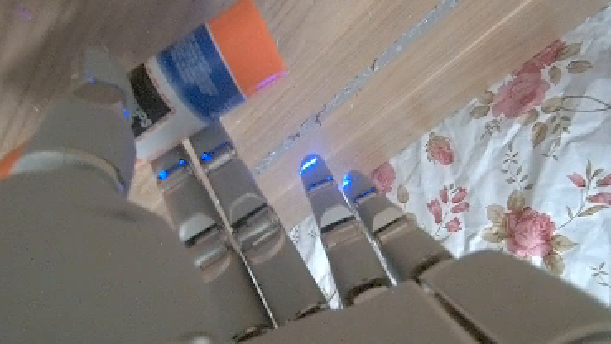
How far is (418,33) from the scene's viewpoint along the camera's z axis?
0.288m

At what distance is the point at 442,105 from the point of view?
458 mm

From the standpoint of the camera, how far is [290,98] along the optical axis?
275mm

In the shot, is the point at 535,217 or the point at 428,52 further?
the point at 535,217

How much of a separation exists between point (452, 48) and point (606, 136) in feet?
0.695

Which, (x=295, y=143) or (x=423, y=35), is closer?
(x=423, y=35)

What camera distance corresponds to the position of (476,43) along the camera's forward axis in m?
0.354

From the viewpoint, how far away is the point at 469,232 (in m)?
0.477

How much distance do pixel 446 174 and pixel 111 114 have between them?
47.8 centimetres

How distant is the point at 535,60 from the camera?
0.470m

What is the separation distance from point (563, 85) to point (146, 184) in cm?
45.5

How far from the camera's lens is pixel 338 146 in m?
0.407

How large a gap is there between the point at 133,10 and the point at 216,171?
7.6cm

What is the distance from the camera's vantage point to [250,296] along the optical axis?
0.358 feet

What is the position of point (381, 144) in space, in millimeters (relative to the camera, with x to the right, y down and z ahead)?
(95, -29, 477)

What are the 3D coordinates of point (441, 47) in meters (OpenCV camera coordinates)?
(0.112, -0.093, 0.326)

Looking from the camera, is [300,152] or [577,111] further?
[577,111]
